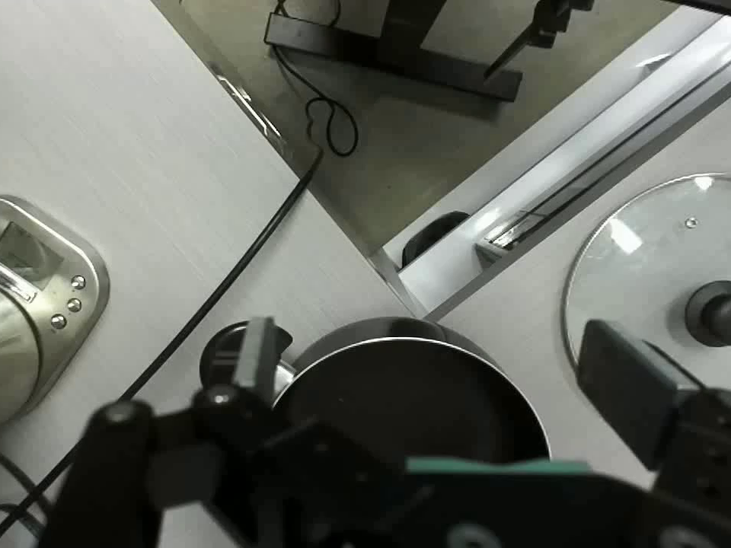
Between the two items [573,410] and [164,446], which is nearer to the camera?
[164,446]

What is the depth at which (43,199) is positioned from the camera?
1.790ft

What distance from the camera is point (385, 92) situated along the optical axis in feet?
5.030

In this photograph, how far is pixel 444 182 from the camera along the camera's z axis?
1.580 m

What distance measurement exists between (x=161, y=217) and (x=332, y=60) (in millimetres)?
1097

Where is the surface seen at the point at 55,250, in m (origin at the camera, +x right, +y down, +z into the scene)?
(-0.306, -0.023, 0.530)

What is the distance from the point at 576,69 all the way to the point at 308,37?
2.309 ft

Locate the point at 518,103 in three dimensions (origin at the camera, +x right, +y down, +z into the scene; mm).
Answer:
(407, -456, 1536)

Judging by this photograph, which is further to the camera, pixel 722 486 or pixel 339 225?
pixel 339 225

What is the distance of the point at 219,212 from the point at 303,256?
0.095 metres

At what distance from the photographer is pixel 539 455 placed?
1.591 ft

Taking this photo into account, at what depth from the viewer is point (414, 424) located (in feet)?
1.889

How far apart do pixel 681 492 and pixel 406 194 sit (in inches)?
59.86

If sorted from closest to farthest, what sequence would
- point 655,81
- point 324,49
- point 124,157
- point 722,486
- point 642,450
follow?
point 722,486, point 642,450, point 124,157, point 655,81, point 324,49

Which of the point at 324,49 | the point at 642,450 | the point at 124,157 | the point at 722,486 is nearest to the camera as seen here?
the point at 722,486

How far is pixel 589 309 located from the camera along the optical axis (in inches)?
22.19

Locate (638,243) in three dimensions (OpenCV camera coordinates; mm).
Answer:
(257, -29, 553)

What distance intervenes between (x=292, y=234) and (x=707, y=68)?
87.0cm

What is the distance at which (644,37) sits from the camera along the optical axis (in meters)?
1.285

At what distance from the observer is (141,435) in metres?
0.098

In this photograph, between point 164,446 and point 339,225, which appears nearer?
point 164,446

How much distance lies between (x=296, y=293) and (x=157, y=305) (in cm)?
14.6

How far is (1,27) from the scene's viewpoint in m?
0.515
